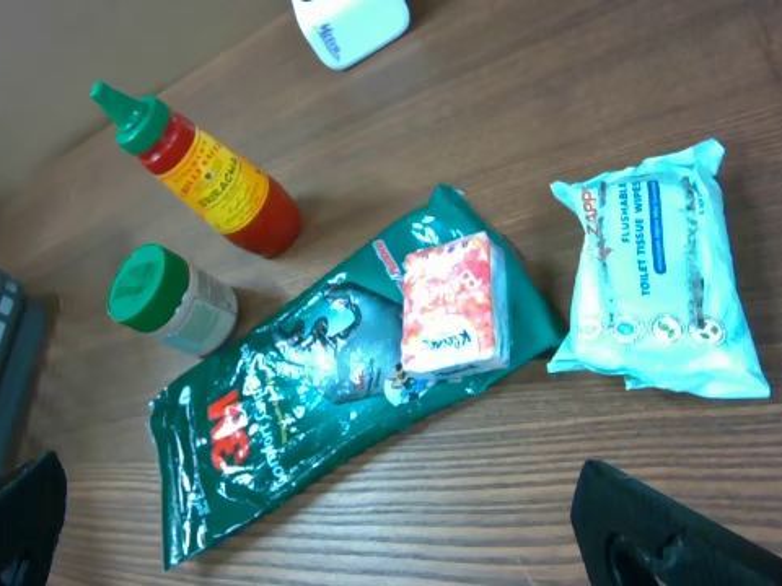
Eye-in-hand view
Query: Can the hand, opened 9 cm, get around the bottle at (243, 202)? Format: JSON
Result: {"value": true}
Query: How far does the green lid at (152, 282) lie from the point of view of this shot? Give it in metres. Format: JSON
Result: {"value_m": 0.381}
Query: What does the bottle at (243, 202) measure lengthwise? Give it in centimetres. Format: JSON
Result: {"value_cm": 17.9}
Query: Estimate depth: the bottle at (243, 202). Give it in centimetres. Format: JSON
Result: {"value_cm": 39.0}
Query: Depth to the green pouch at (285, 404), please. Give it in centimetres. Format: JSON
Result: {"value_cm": 35.1}
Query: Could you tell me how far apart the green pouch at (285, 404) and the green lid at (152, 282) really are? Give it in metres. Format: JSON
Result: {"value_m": 0.131}
